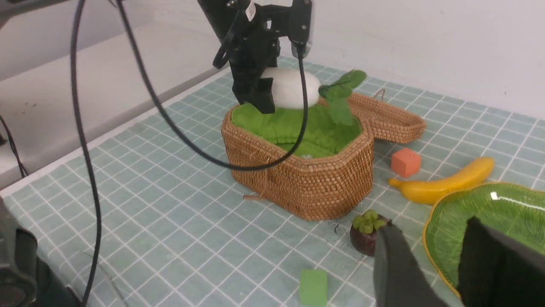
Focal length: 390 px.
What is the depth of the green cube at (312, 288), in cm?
51.5
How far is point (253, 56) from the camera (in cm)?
47.9
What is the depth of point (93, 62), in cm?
138.3
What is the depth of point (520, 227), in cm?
57.6
